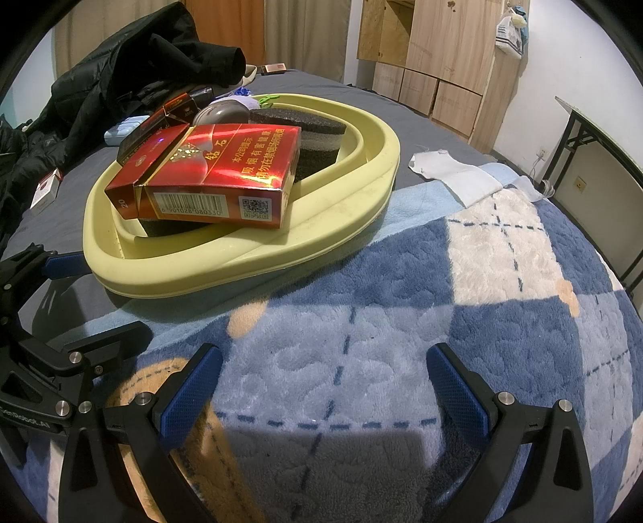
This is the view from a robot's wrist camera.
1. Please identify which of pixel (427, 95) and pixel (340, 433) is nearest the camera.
pixel (340, 433)
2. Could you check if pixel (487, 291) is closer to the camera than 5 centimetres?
no
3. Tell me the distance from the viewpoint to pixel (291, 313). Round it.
about 12 centimetres
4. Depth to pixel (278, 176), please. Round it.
about 9 centimetres
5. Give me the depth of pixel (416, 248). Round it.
about 14 centimetres
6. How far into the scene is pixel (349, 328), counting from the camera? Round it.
about 11 centimetres
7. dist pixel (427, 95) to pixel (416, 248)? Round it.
about 181 centimetres
